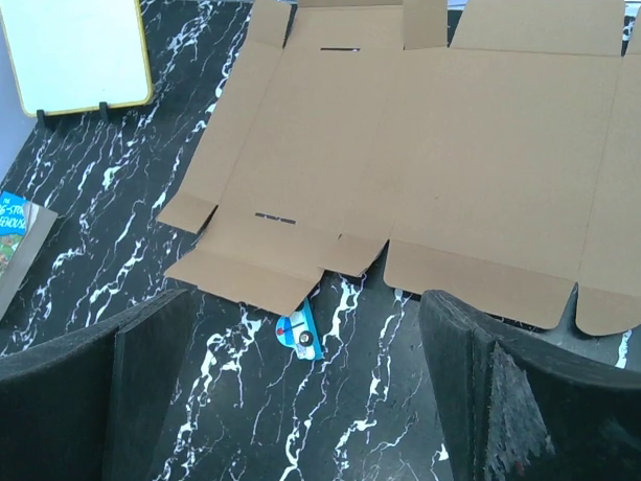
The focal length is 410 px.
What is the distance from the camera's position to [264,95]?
58.9 centimetres

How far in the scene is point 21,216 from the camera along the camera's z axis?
650mm

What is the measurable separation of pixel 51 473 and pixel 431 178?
17.15 inches

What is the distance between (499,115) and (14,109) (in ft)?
2.713

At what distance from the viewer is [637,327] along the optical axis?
0.344m

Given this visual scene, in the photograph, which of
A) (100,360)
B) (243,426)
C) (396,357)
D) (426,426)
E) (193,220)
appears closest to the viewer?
(100,360)

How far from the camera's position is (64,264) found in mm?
622

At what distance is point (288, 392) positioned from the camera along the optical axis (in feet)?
1.423

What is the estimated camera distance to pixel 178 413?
0.471 meters

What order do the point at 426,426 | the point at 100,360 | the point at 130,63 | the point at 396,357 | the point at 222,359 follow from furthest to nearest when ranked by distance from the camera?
the point at 130,63 → the point at 222,359 → the point at 396,357 → the point at 426,426 → the point at 100,360

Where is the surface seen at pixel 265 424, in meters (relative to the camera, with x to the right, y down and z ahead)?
(-0.059, 0.194, 0.431)

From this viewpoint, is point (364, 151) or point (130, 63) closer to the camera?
point (364, 151)

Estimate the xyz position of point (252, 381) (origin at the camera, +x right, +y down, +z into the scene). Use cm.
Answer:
(-7.5, 15.5, 45.2)

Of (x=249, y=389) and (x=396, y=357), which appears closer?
(x=396, y=357)

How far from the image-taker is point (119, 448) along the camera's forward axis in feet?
0.305

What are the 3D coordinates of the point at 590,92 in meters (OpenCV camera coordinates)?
(0.283, -0.155, 0.426)

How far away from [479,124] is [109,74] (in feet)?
1.835

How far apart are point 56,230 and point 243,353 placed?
1.333 feet

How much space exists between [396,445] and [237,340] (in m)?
0.207

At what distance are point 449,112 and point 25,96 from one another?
2.360ft

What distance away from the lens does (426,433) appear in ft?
1.230

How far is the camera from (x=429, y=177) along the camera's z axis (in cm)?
45.9
